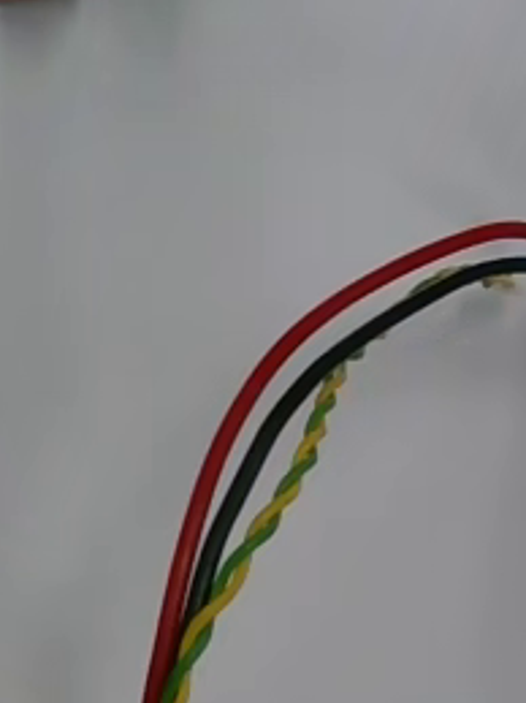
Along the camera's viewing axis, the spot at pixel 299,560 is 16.0 cm out.
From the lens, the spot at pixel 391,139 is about 15.7 cm away.
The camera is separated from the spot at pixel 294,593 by 16.1 cm.
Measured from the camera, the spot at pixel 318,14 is 15.5 cm away.
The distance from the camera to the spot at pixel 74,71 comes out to 15.1 cm.
